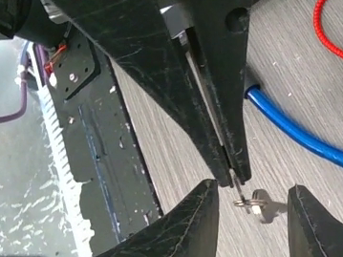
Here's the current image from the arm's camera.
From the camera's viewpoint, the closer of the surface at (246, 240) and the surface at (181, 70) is the surface at (181, 70).
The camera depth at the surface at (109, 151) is 0.491 meters.
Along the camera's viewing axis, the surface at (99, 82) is 0.527 meters out.
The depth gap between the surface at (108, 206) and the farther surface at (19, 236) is 0.102 meters.
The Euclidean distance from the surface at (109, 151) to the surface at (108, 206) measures 0.062 meters.
